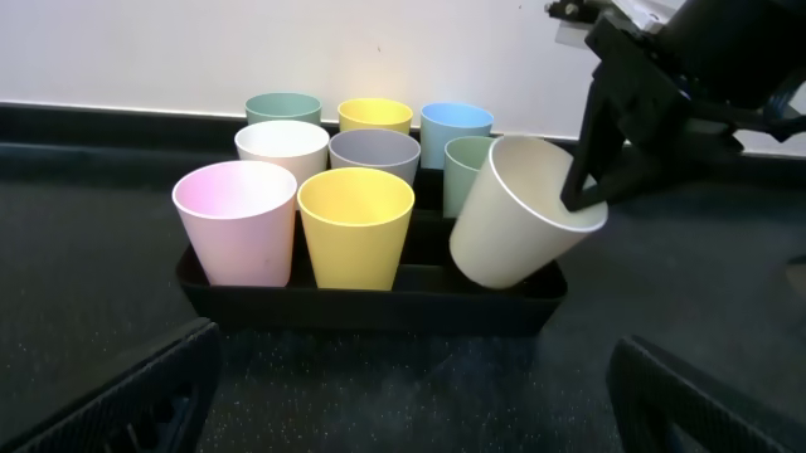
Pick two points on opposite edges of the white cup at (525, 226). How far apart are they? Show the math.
Real span ≈ 7.2 cm
Endpoints: (484, 165), (549, 260)
Span in the image = √((549 − 484)² + (260 − 165)²) = 115 px
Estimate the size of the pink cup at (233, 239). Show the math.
Real span ≈ 8.6 cm
Endpoints: (232, 285), (235, 162)
Span in the image = √((235 − 232)² + (285 − 162)²) = 123 px
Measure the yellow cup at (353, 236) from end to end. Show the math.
Real span ≈ 8.5 cm
Endpoints: (352, 289), (356, 168)
Span in the image = √((356 − 352)² + (289 − 168)²) = 121 px
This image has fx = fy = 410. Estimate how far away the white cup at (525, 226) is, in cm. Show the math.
Depth = focal length × real span ÷ span in the image = 410 × 7.2 ÷ 115 = 25.7 cm
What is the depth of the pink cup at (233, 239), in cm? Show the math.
Depth = focal length × real span ÷ span in the image = 410 × 8.6 ÷ 123 = 28.7 cm
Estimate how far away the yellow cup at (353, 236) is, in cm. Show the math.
Depth = focal length × real span ÷ span in the image = 410 × 8.5 ÷ 121 = 28.8 cm
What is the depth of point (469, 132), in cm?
38.8
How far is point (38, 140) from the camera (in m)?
0.48
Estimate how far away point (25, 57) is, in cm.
43.5
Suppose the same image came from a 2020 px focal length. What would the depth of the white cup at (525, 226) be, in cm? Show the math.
Depth = focal length × real span ÷ span in the image = 2020 × 7.2 ÷ 115 = 126.5 cm
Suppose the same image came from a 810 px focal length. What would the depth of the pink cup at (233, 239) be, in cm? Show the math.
Depth = focal length × real span ÷ span in the image = 810 × 8.6 ÷ 123 = 56.6 cm
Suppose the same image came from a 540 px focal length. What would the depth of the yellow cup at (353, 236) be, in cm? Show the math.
Depth = focal length × real span ÷ span in the image = 540 × 8.5 ÷ 121 = 37.9 cm
